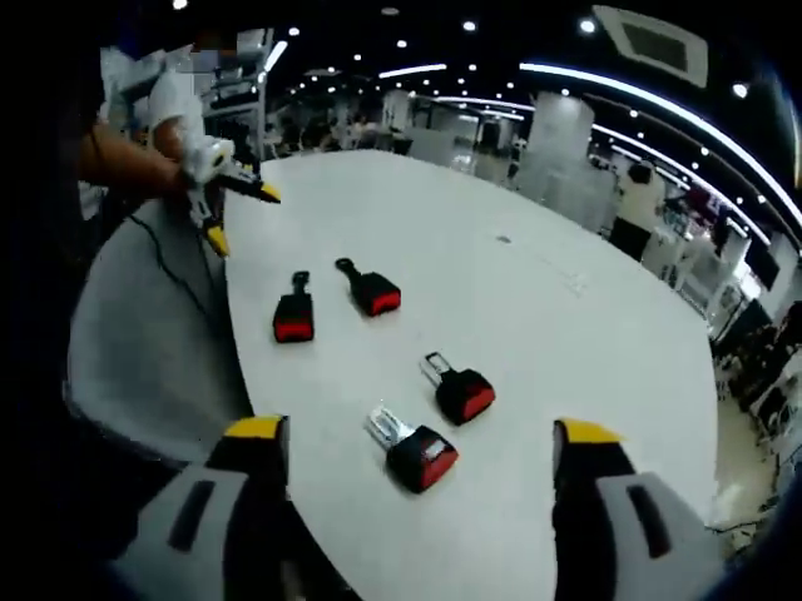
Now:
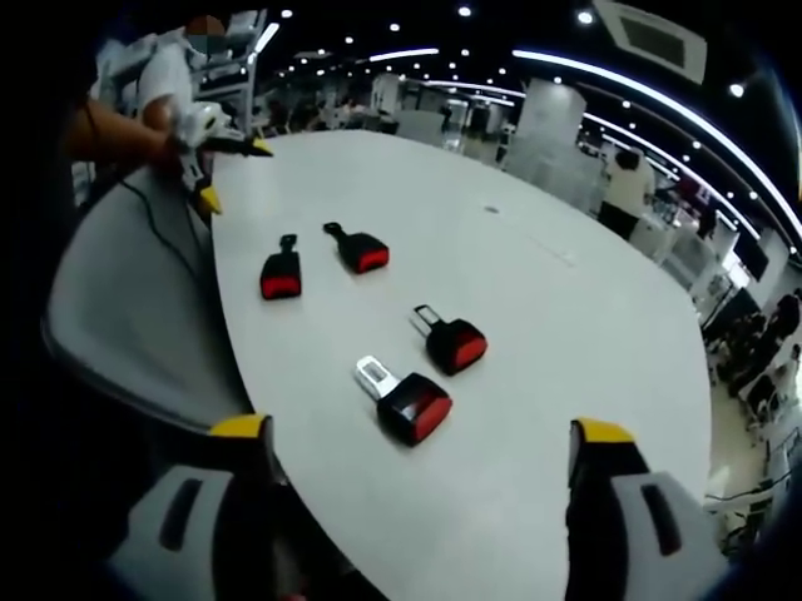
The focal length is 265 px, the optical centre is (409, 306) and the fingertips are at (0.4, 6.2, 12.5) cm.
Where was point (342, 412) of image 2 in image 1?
[354, 461]
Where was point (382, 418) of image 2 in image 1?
[391, 467]
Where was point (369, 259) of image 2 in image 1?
[381, 302]
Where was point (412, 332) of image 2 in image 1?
[423, 381]
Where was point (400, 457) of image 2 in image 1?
[407, 503]
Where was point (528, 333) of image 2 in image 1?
[536, 372]
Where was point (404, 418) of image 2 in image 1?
[413, 464]
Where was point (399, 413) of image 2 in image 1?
[408, 460]
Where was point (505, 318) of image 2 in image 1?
[515, 357]
